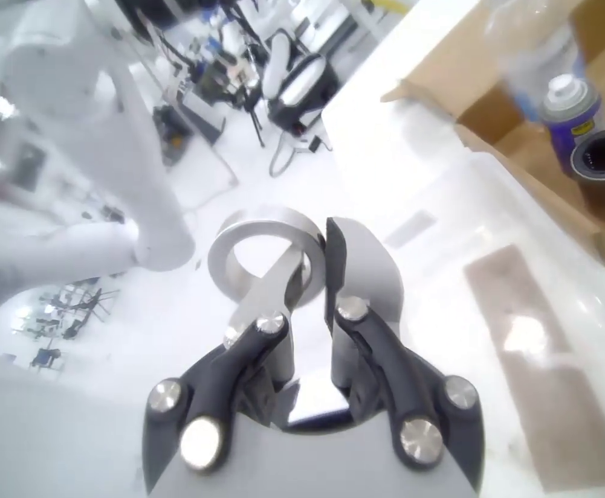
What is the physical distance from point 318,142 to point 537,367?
2444 mm

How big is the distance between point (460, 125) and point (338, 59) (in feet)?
10.774

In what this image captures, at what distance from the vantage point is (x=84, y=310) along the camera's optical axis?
13.377 feet

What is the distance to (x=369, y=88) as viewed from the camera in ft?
2.221

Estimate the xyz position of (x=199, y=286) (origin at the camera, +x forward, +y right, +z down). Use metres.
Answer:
(2.975, -1.051, 0.381)

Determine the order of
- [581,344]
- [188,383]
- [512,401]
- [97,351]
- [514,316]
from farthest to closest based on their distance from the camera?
1. [97,351]
2. [514,316]
3. [512,401]
4. [581,344]
5. [188,383]

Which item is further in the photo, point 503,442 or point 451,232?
point 451,232

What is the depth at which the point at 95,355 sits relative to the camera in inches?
149.03

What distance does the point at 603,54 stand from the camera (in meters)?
0.283

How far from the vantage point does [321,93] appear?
2.572 metres

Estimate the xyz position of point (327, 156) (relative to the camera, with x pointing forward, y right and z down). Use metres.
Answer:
(2.273, 0.189, -0.730)

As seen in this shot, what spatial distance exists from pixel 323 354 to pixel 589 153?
4.417ft

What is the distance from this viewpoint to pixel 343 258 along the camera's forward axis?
0.350ft

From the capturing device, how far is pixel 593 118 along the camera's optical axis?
206mm

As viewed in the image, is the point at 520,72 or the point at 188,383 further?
the point at 520,72

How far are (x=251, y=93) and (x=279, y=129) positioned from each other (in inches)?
21.24

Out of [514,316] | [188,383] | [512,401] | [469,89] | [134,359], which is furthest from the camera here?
[134,359]

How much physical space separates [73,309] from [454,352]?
5029 millimetres

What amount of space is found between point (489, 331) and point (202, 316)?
8.538 ft

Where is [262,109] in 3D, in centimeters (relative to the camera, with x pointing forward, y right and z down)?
(377.4, -54.4, -181.4)

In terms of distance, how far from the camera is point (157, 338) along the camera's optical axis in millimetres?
3135

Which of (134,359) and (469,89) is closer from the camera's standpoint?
(469,89)

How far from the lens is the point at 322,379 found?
0.929 meters
